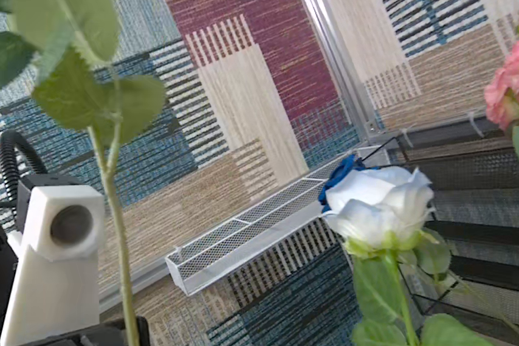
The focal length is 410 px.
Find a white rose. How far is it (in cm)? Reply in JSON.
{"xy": [380, 200], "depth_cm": 26.9}
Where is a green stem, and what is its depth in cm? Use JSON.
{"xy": [392, 261], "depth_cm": 28.5}
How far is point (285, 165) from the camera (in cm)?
81.2
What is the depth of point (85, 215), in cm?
21.1
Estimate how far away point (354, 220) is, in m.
0.276
